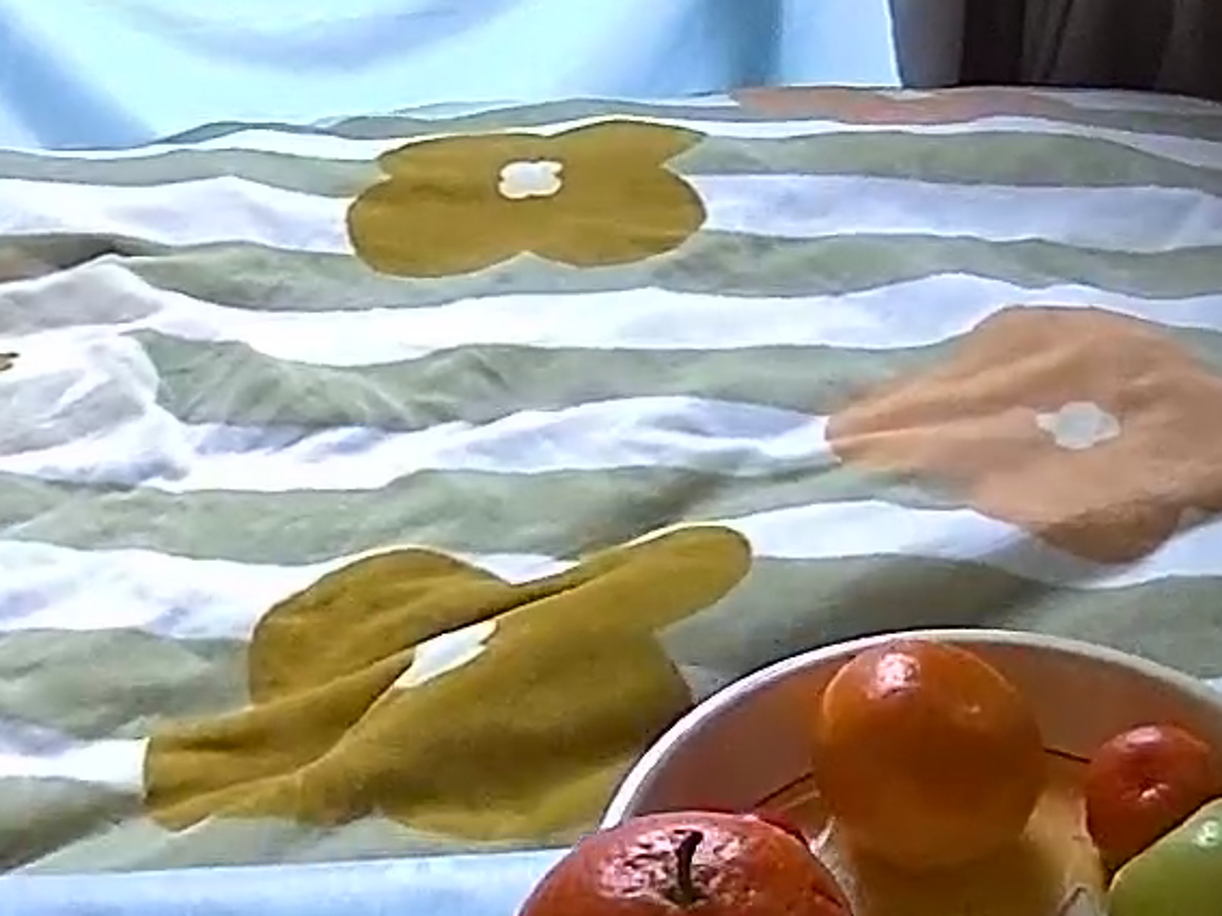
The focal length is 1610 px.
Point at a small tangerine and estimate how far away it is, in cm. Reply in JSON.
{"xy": [1151, 789], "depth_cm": 40.0}
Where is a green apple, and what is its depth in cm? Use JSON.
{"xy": [1220, 901], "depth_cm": 35.4}
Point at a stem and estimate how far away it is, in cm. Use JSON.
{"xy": [684, 865], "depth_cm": 14.4}
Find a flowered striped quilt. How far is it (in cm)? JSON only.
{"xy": [289, 442], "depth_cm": 94.4}
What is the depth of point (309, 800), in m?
0.68
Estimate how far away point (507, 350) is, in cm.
100.4
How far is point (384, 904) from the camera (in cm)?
41.9
